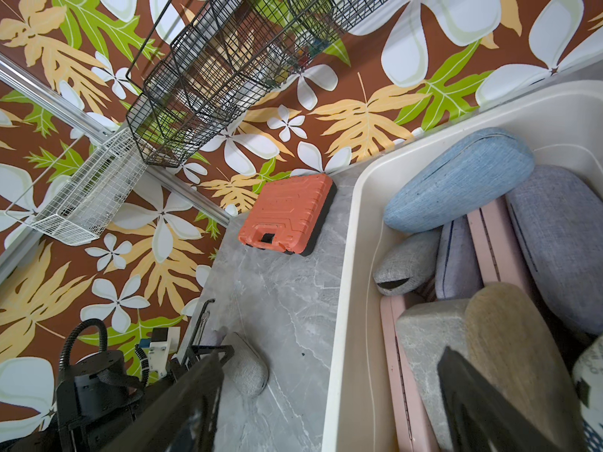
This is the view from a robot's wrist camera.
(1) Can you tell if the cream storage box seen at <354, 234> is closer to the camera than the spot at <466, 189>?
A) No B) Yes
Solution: A)
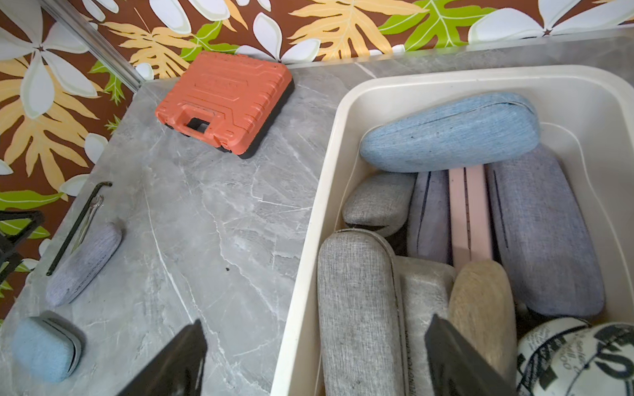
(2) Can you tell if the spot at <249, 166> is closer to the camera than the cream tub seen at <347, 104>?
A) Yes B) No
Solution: B)
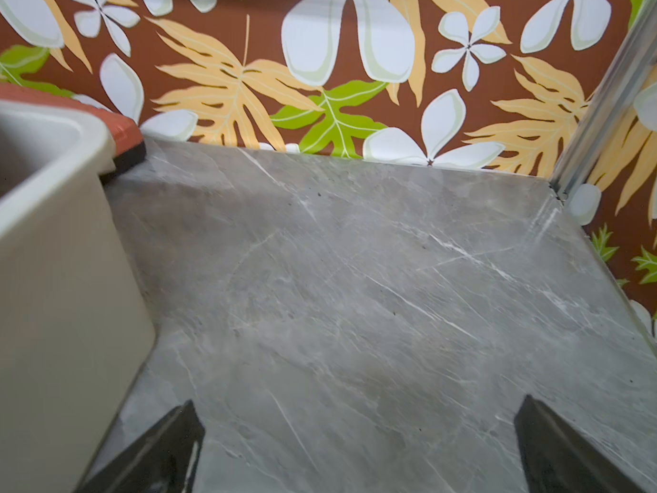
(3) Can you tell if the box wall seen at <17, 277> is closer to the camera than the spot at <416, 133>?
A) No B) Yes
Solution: B)
